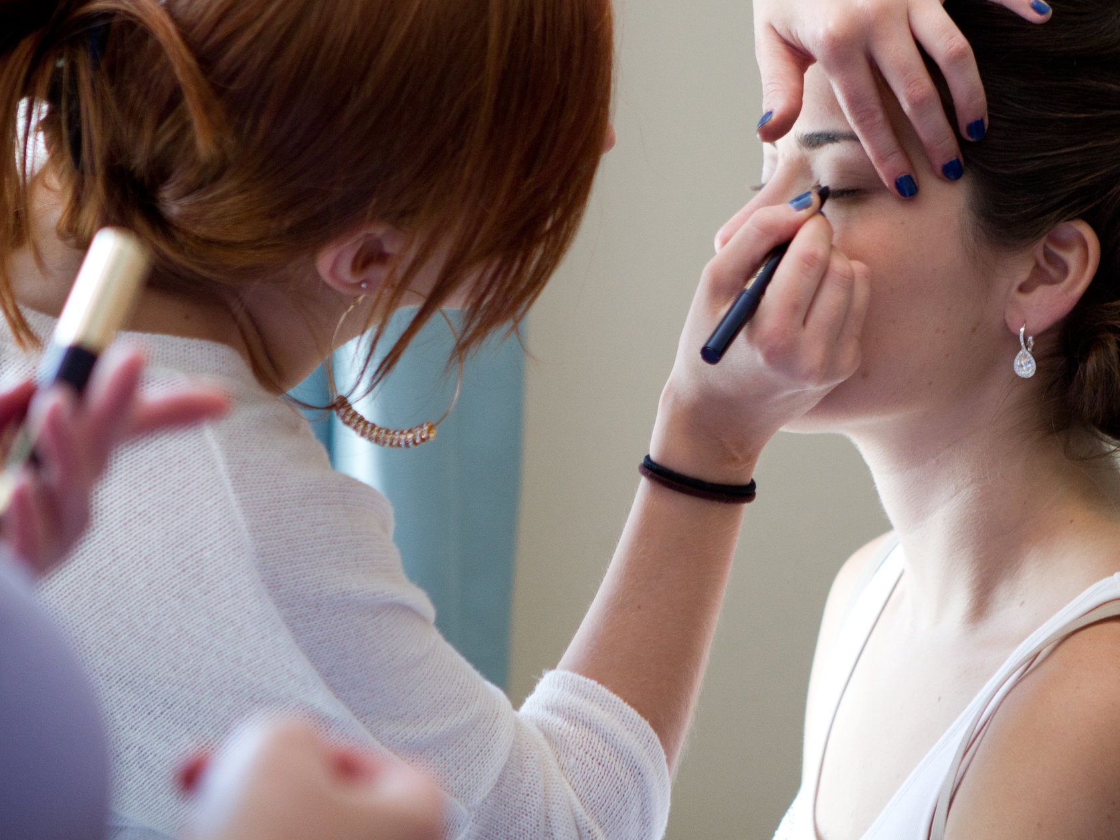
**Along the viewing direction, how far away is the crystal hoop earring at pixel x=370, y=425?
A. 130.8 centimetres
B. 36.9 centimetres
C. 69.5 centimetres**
C.

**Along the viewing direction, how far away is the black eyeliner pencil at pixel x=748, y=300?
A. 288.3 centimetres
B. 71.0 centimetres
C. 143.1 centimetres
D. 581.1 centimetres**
B.

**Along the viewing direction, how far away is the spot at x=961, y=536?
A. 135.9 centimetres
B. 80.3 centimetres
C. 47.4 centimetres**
B.

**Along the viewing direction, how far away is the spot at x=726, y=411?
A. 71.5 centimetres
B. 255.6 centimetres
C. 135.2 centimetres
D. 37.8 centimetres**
A.

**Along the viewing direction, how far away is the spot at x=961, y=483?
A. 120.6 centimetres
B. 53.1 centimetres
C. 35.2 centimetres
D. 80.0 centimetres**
D.

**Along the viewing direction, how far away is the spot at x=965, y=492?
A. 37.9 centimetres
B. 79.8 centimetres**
B.

